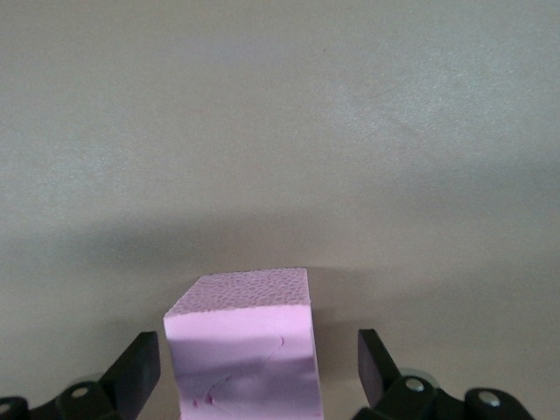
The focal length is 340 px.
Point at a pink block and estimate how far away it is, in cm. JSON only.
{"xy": [240, 328], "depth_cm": 13.3}
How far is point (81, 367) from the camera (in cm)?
20.5
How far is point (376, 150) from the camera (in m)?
0.183
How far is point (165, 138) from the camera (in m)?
0.187
